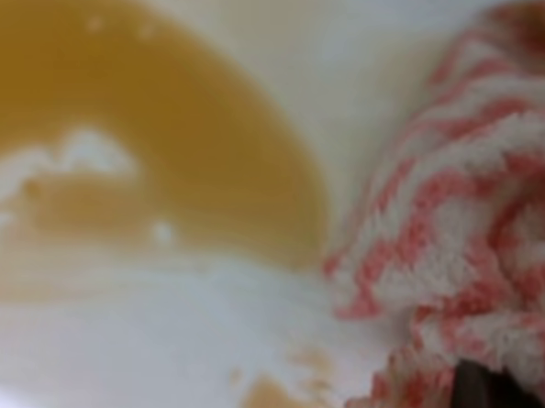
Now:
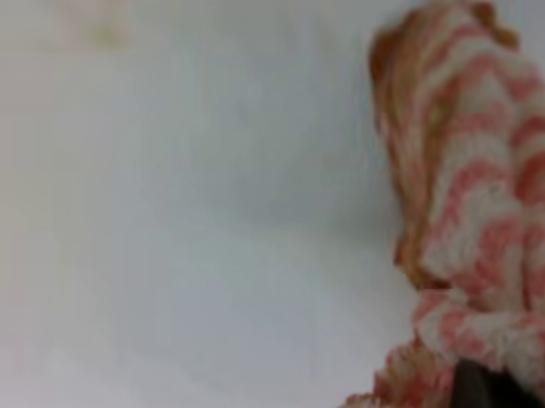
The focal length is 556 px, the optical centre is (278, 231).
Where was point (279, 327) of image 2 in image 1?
out of view
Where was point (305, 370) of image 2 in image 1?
out of view
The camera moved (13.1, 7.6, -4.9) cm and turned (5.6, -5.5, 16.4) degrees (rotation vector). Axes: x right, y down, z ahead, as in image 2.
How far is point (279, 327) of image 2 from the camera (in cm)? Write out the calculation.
In image 1: out of view, so can't triangulate
Depth ≈ 22.1 cm
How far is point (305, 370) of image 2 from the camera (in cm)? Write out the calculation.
In image 1: out of view, so can't triangulate
Depth ≈ 22.1 cm
